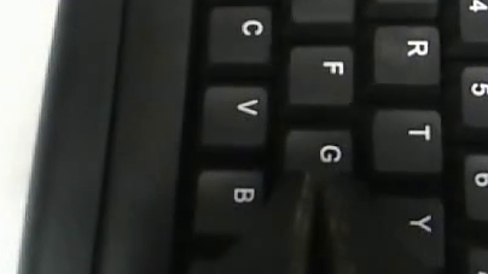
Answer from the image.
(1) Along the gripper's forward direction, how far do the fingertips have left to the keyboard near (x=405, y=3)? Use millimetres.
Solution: 32
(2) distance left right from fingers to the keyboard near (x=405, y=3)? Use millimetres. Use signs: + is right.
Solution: 20
